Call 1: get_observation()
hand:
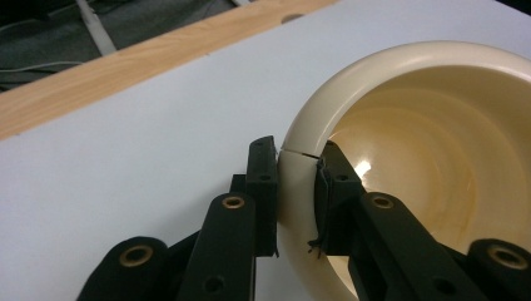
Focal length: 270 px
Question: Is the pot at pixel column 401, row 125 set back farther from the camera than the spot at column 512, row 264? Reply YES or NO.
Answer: YES

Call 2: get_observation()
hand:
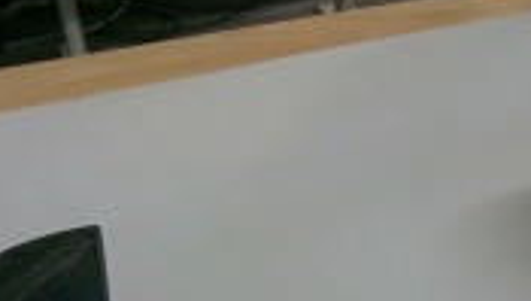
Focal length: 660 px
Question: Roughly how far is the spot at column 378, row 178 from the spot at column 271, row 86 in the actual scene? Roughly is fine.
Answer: about 0.11 m

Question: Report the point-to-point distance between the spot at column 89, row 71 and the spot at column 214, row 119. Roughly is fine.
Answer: about 0.13 m

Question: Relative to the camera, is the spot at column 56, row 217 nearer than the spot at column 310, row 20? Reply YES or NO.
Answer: YES

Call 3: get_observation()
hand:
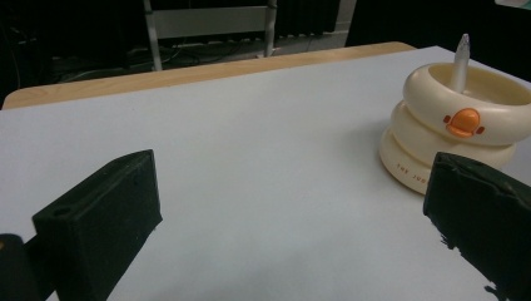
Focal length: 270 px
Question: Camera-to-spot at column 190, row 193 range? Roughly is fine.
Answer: about 0.24 m

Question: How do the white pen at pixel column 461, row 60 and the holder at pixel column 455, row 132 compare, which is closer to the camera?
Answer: the holder

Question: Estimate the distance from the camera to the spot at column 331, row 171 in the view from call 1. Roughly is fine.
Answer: about 0.08 m

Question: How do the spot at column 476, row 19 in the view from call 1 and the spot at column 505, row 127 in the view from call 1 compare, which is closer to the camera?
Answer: the spot at column 505, row 127 in the view from call 1

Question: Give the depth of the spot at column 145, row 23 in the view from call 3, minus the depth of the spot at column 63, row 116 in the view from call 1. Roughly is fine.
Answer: 1.23 m

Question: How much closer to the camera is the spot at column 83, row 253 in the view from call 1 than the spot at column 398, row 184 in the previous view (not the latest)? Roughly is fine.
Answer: 0.12 m

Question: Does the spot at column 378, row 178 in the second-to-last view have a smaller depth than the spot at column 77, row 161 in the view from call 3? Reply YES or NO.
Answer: NO

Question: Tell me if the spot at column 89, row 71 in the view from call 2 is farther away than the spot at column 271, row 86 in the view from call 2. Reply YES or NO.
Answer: YES

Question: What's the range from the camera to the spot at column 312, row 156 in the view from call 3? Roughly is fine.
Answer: about 0.29 m

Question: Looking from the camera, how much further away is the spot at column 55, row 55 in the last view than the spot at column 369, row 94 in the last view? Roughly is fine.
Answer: about 1.24 m

